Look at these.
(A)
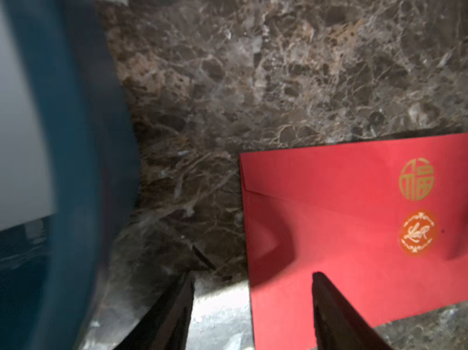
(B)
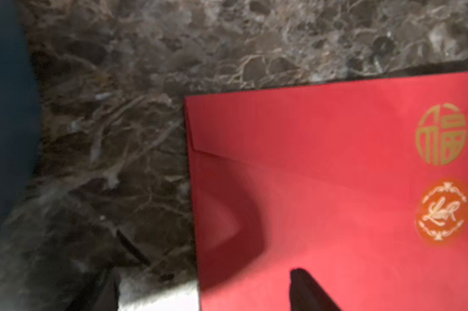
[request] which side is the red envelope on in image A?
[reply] right
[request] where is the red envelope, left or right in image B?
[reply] right
